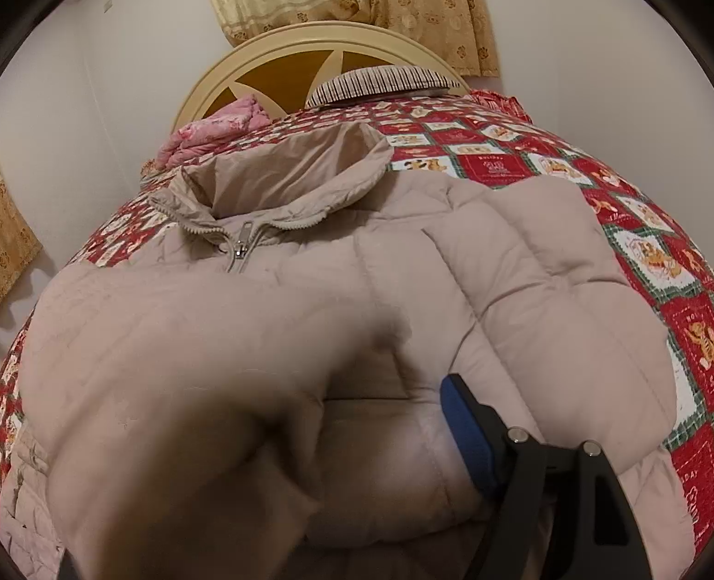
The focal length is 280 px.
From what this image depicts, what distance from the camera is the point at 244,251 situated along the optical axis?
21.0cm

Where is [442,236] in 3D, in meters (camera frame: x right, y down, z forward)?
(0.046, -0.029, 0.148)

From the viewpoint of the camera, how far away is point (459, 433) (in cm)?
8.1

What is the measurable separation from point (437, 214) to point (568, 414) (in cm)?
15.1

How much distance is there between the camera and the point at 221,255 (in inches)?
8.58

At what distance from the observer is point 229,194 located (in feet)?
0.869

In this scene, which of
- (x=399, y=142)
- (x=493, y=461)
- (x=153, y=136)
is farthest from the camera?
(x=153, y=136)

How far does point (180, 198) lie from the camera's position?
0.211 meters

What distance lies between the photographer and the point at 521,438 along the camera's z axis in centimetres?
6.5

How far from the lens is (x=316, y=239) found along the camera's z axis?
0.199 m

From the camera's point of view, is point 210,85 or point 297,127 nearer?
point 297,127

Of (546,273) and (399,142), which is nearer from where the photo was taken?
(546,273)

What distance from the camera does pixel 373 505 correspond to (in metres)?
0.074

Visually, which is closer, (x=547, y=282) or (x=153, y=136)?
(x=547, y=282)

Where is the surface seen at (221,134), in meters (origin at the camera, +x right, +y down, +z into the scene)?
(-0.578, -0.681, 0.987)

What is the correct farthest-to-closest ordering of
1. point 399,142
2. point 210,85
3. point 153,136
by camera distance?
point 153,136 → point 210,85 → point 399,142

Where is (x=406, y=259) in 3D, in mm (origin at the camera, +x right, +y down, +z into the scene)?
(25, -16, 141)

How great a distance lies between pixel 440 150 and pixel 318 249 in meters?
0.326

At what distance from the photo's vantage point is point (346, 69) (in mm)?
1150

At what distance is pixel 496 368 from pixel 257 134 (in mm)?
1116

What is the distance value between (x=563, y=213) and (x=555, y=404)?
11.0 centimetres

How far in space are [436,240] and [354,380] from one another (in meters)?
0.087

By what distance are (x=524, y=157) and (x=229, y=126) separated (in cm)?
115.0
